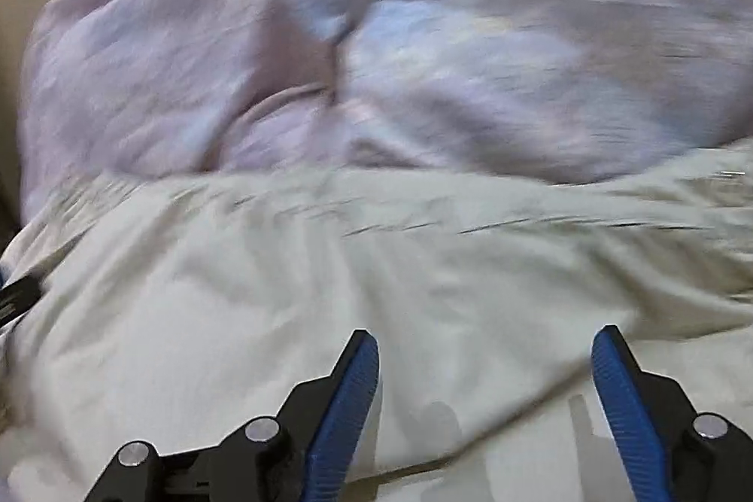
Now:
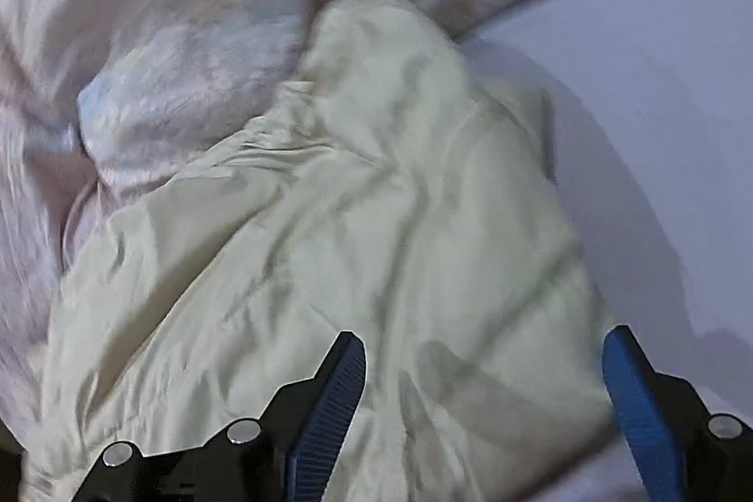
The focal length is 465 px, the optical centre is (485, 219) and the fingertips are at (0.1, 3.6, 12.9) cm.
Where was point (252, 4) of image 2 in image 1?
[670, 103]
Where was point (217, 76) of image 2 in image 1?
[575, 132]
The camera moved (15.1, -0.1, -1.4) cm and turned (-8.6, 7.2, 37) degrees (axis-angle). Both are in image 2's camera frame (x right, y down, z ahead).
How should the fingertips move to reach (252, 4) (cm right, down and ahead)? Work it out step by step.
Same point in image 1: (670, 103)
Lens distortion: too large to triangulate
Depth ~ 24.3 cm
Right of the camera ~ -14.7 cm
Down from the camera ~ -13.6 cm
From the fingertips = (right, down, depth) - fingertips = (-14.7, -13.6, 24.3) - (0.1, 3.6, 12.9) = (-14.8, -17.2, 11.4) cm
Between the fingers? no
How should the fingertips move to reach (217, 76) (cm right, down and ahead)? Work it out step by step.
Same point in image 1: (575, 132)
Lens distortion: too large to triangulate
Depth ~ 26.5 cm
Right of the camera ~ -18.1 cm
Down from the camera ~ -9.7 cm
From the fingertips = (right, down, depth) - fingertips = (-18.1, -9.7, 26.5) - (0.1, 3.6, 12.9) = (-18.2, -13.3, 13.6) cm
Between the fingers? no
